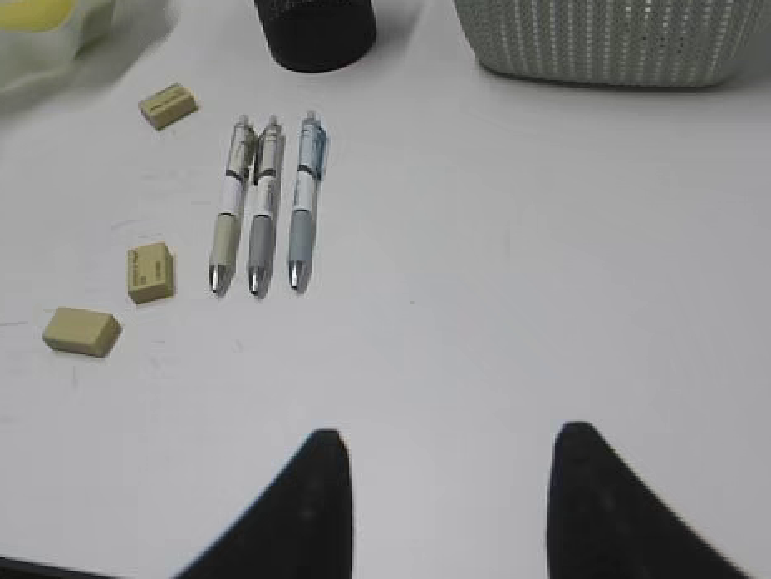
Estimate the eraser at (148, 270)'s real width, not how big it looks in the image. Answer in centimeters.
2.3 centimeters.
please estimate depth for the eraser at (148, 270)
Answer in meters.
0.438 meters.
